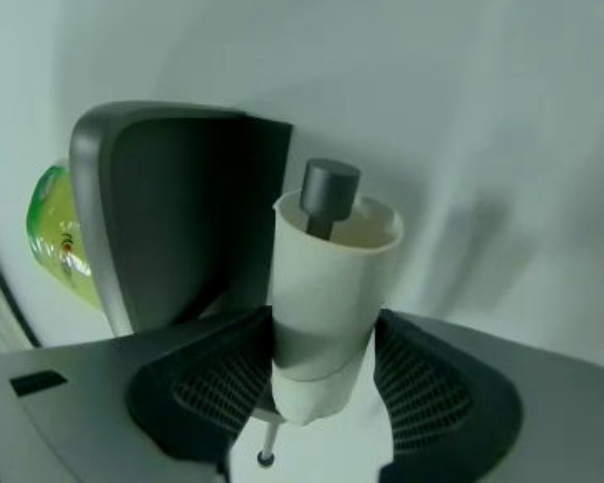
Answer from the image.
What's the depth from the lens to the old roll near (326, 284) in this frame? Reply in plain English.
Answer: The camera sees the old roll near (326, 284) at a depth of 2.9 inches.
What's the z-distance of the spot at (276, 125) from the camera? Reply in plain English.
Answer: The spot at (276, 125) appears at a camera distance of 5.3 inches.
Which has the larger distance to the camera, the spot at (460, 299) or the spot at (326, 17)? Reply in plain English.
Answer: In this photo, of the spot at (460, 299) and the spot at (326, 17), the more distant one is the spot at (460, 299).
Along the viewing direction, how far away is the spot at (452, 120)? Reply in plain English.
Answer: By my estimate, the spot at (452, 120) is 4.2 inches from the camera.
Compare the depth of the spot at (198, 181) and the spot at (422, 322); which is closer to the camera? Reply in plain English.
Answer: The spot at (198, 181) and the spot at (422, 322) differ in depth, and the closer of them is the spot at (422, 322).
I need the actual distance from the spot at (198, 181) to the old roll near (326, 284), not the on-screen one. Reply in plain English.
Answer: The segment joining the spot at (198, 181) and the old roll near (326, 284) has a length of 3.8 inches.
